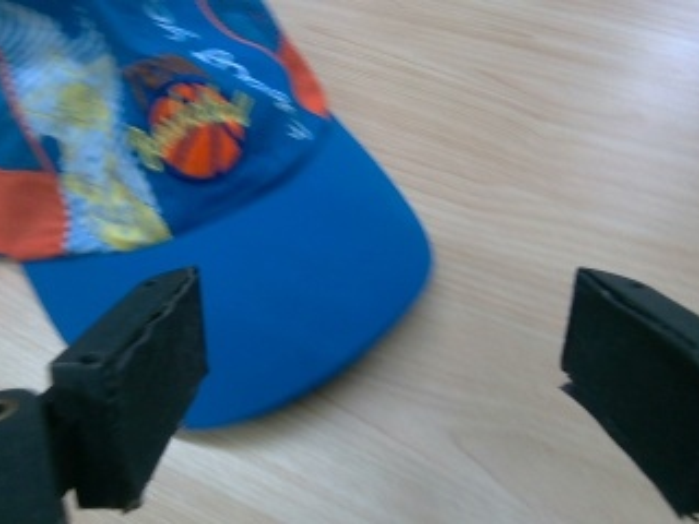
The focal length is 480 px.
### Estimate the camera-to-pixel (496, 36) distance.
0.326 meters.

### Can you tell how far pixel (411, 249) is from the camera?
0.190 meters.

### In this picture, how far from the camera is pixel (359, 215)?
0.189 meters.

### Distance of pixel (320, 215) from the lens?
0.182 meters.

